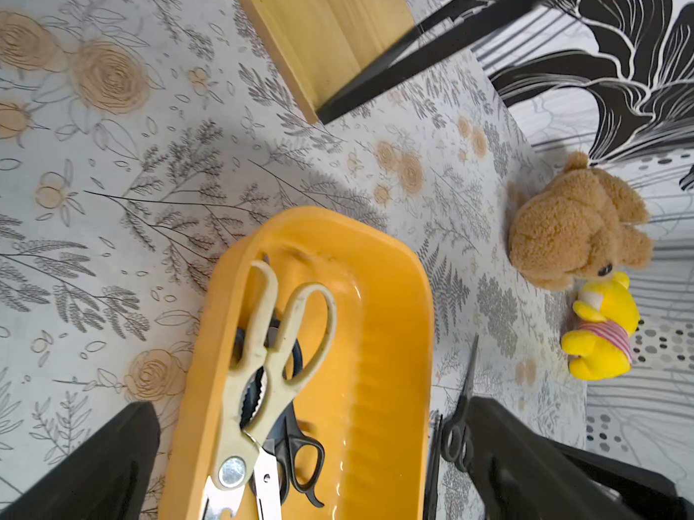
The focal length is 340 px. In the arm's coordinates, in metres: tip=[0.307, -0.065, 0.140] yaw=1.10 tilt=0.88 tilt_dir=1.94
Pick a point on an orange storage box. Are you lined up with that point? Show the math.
Orange storage box: pixel (361, 407)
Going straight down, the gripper lands at: (208, 366)
Offset right in the picture ~ 0.150 m
Offset up in the picture ~ -0.061 m
Picture right, in the arm's axes = (cos(yaw), sin(yaw)) = (cos(1.10), sin(1.10)) = (0.454, 0.891)
Picture up, in the arm's axes = (-sin(yaw), cos(yaw)) = (-0.891, 0.454)
Move = offset right * picture right + offset up * picture up = 0.150 * (0.454, 0.891) + (-0.061) * (-0.891, 0.454) = (0.122, 0.106) m
Goal = tip + move = (0.307, -0.065) + (0.122, 0.106) = (0.429, 0.041) m
Distance to move = sqrt(0.122**2 + 0.106**2) = 0.162 m
Lined up (within 0.02 m)? 0.162 >= 0.02, so no
